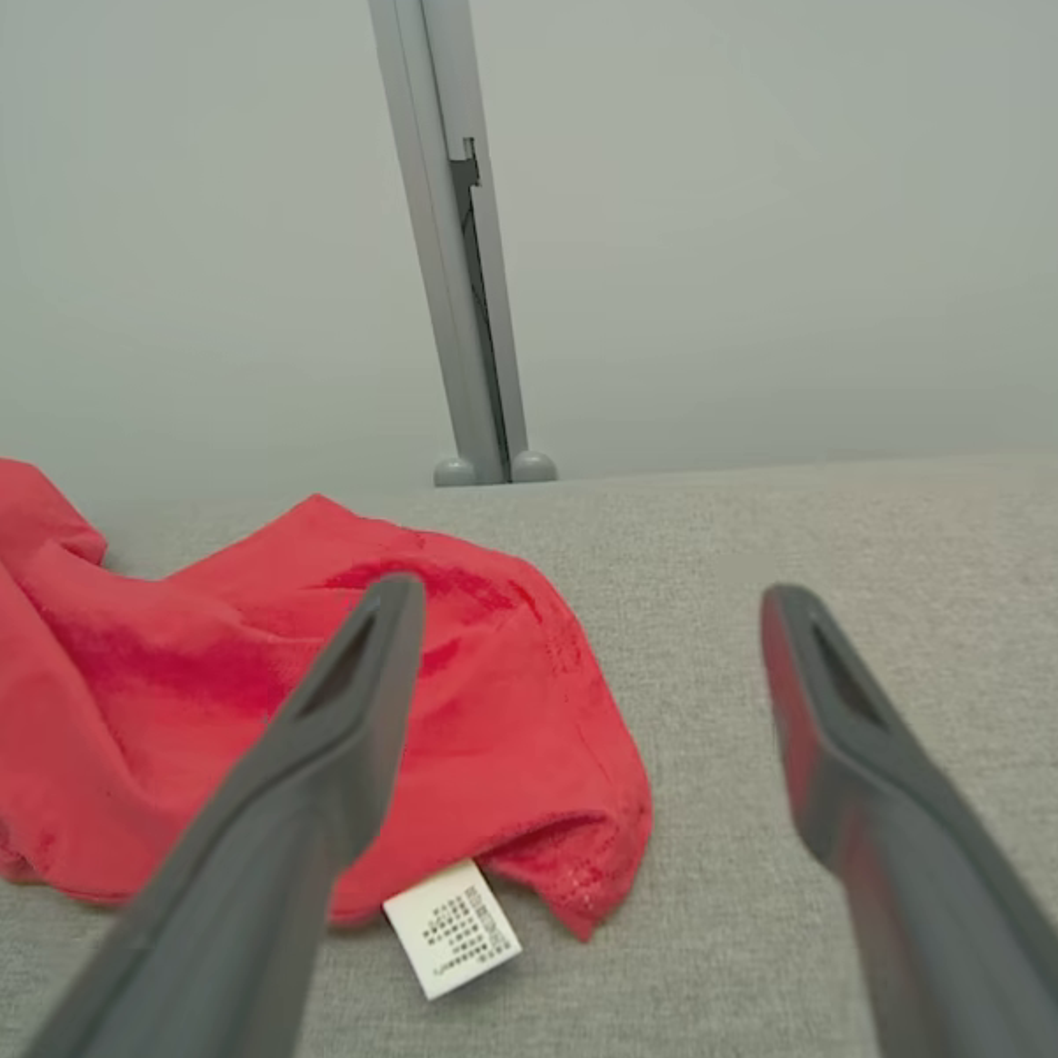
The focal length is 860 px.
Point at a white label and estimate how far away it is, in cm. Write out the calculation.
Position in the image: (444, 914)
Opposite edges: (427, 879), (476, 976)
Apparent span = √((476 − 427)² + (976 − 879)²) = 109 px
Actual span ≈ 2.8 cm
Distance = focal length × actual span ÷ apparent span = 860 × 2.8 ÷ 109 = 22.1 cm
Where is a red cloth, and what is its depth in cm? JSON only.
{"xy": [22, 697], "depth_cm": 26.6}
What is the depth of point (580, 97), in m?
0.615
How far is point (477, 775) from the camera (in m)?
0.249
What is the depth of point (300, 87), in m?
0.614
